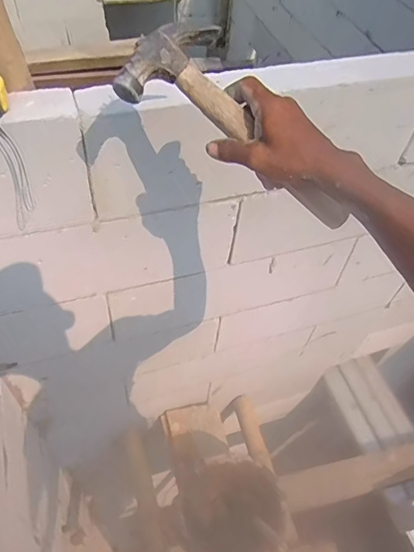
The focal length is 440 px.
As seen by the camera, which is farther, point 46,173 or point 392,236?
point 46,173

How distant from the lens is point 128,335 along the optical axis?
3.525ft

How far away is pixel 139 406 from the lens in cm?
147.2

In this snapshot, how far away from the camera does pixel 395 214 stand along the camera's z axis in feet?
1.405

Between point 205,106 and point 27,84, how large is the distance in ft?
0.978

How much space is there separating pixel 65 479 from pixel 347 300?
1.232 metres

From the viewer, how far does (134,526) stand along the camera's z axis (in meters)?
1.527

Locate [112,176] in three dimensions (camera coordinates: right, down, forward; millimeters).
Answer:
(-146, -153, 687)

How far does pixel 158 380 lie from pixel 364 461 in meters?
0.849

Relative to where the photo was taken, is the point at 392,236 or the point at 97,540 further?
the point at 97,540

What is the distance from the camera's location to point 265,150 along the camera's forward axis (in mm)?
452

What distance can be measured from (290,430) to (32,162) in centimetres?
212.2

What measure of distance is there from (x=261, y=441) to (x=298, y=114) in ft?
4.435

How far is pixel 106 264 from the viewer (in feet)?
2.774

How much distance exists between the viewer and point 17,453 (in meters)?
0.992

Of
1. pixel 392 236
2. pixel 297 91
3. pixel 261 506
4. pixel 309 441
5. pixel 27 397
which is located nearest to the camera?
pixel 392 236

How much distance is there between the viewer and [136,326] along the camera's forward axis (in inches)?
41.34

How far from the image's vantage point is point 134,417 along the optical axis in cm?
150.9

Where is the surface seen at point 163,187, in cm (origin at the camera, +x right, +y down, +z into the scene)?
(-7.2, -14.7, 74.2)

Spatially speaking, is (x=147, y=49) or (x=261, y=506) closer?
(x=147, y=49)

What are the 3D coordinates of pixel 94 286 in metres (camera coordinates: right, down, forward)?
(-0.224, 0.021, 0.882)

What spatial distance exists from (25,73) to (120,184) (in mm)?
196

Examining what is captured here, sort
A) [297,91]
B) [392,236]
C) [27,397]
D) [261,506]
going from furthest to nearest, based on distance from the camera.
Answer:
[261,506] → [27,397] → [297,91] → [392,236]
